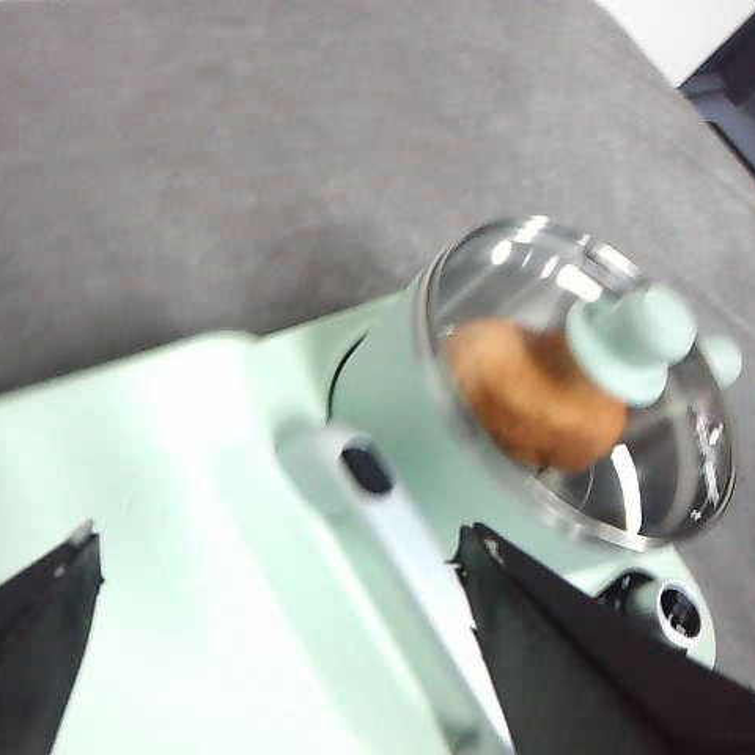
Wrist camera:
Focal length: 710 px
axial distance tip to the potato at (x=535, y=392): 165 millimeters
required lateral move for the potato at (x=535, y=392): right
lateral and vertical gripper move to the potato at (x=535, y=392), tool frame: 101 millimeters right; 36 millimeters down
